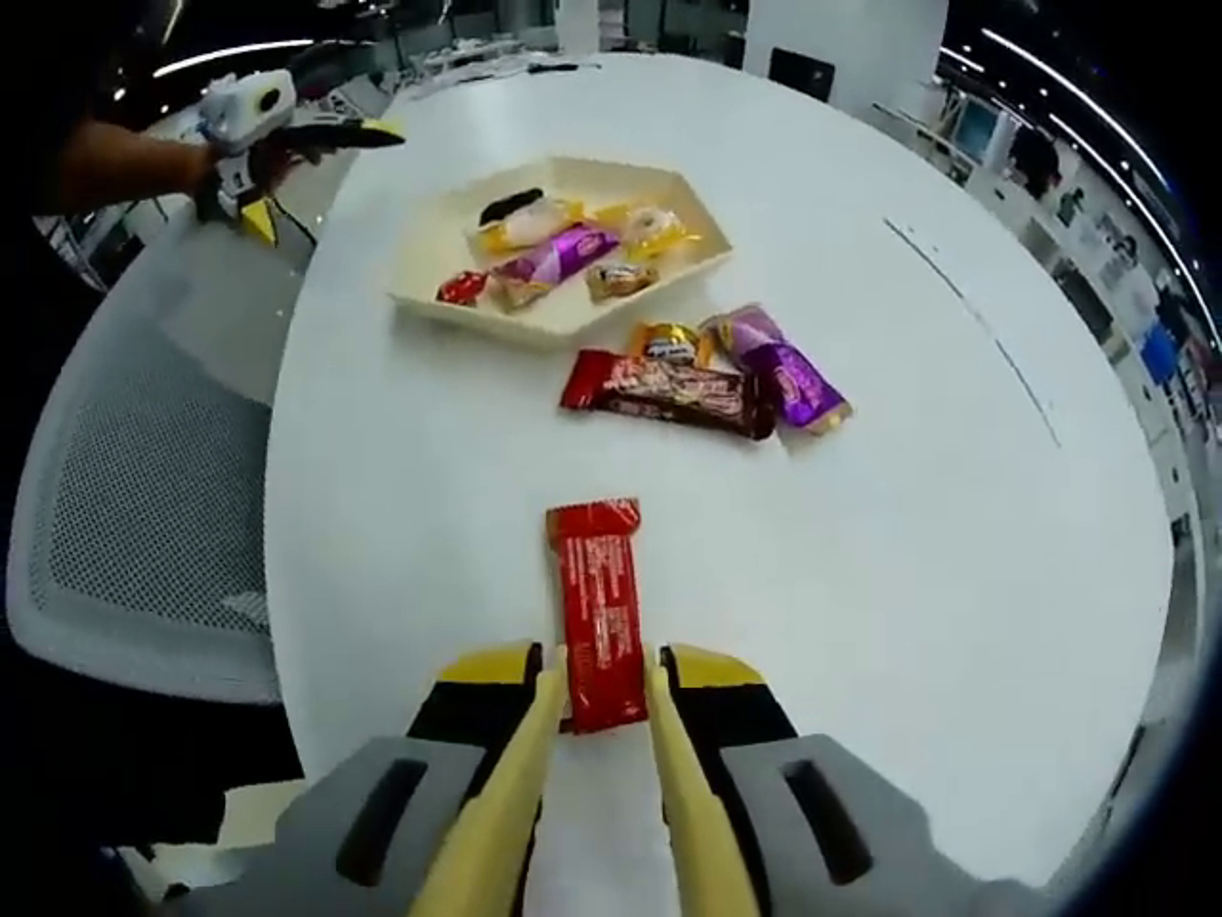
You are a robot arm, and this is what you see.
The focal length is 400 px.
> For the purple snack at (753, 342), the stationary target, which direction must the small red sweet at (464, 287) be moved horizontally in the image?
Right.
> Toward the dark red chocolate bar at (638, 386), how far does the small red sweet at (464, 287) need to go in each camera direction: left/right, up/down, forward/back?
Right 9.4cm, down 6.5cm and back 2.2cm.
